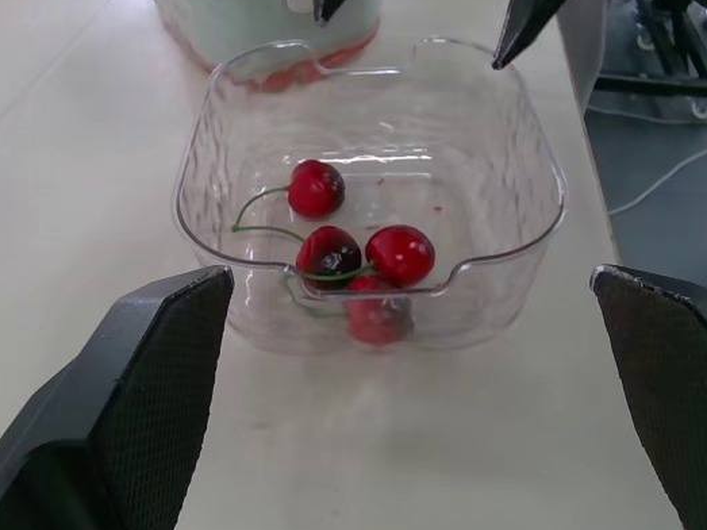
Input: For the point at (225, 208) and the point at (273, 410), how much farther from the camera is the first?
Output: about 70 mm
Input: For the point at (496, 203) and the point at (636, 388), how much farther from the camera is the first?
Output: about 205 mm
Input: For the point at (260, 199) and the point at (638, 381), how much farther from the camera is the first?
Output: about 211 mm
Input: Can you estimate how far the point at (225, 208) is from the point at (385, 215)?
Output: about 87 mm
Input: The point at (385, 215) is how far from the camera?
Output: about 289 mm
